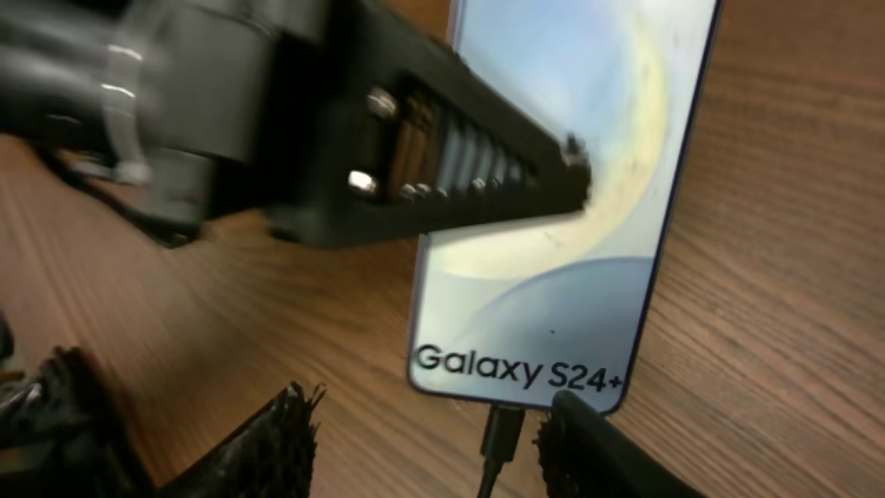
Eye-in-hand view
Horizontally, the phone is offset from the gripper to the right.
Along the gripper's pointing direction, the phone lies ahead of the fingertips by 5.4 centimeters.
